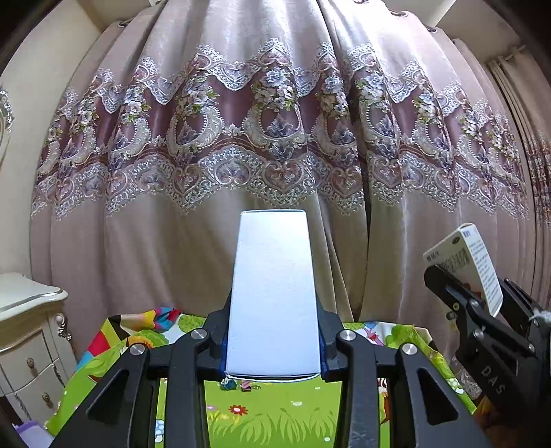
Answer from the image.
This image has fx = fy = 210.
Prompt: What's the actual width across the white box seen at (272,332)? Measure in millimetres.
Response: 36 millimetres or so.

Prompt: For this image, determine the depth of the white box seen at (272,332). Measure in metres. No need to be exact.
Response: Approximately 0.08 metres.

